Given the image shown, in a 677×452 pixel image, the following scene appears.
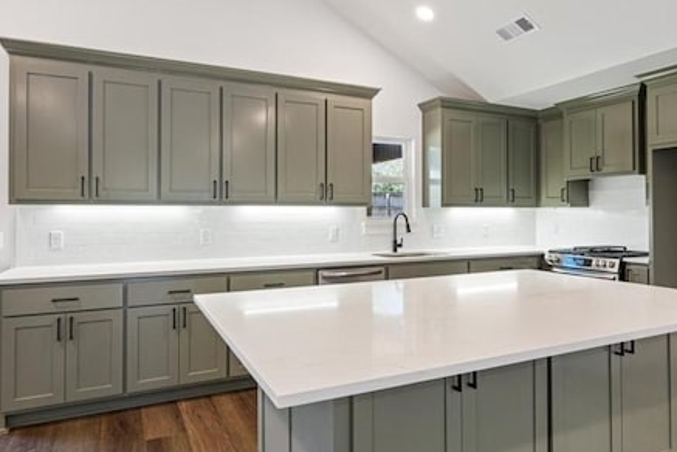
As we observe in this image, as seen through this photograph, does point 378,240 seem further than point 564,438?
Yes

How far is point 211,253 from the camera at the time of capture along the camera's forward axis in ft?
13.1

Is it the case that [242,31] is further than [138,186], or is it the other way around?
[242,31]

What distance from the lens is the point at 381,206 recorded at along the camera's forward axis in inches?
188

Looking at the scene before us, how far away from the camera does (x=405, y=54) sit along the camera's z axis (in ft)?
15.6

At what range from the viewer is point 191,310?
338 cm

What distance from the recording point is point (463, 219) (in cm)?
513

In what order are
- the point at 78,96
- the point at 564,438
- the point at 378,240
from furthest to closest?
1. the point at 378,240
2. the point at 78,96
3. the point at 564,438

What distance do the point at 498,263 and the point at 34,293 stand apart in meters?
3.80

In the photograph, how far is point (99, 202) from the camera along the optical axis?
3351mm

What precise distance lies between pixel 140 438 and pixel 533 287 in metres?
2.43

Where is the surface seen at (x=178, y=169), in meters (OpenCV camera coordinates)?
(-1.20, -0.43, 3.57)

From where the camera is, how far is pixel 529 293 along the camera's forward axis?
7.72ft

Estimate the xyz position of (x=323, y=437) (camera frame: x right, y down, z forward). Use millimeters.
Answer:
(-49, 676, 1536)

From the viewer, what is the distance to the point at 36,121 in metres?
3.17

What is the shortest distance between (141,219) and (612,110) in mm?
4141

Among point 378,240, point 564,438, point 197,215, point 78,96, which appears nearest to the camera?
point 564,438

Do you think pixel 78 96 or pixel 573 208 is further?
pixel 573 208

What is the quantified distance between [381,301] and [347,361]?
2.91 ft

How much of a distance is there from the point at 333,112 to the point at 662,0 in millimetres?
2441

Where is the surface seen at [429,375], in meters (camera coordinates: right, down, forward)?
(0.24, 0.39, 1.23)

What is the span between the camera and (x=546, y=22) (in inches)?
139

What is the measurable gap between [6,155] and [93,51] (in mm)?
998
